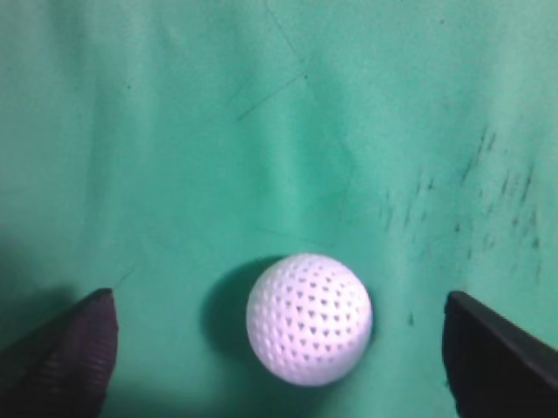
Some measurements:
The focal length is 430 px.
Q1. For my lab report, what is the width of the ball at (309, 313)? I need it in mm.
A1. It's about 42 mm across.

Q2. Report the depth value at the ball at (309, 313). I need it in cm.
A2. Roughly 13.2 cm.

